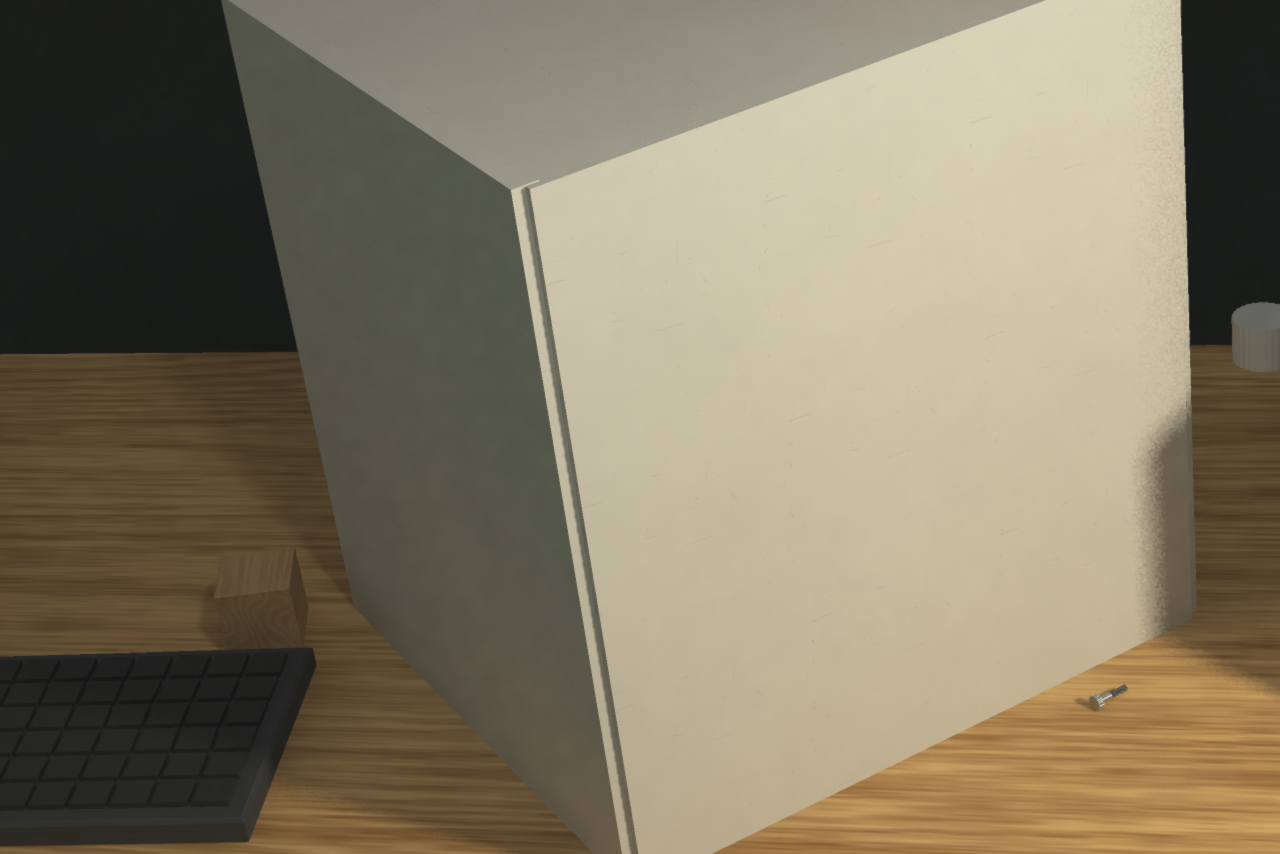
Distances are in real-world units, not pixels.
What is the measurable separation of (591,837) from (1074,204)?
333mm

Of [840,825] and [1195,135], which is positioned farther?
[1195,135]

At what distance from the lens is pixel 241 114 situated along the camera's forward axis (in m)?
1.806

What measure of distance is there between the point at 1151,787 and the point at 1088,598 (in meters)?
0.097

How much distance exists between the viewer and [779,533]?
1.086 m

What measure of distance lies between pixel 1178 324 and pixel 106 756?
1.690ft

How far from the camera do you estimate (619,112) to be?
100.9cm

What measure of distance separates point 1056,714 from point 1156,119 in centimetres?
26.8

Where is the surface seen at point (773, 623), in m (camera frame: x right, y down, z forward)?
(0.055, 0.080, 1.104)

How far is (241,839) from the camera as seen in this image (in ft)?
3.875

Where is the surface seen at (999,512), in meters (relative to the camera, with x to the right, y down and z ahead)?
(0.153, 0.036, 1.146)

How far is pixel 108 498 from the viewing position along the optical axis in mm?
1456

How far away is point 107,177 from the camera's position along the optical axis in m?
1.854

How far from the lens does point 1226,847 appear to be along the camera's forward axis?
1099 millimetres

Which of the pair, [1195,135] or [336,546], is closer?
[336,546]

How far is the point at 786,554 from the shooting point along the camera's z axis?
1093mm

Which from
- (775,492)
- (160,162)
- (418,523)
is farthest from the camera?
(160,162)

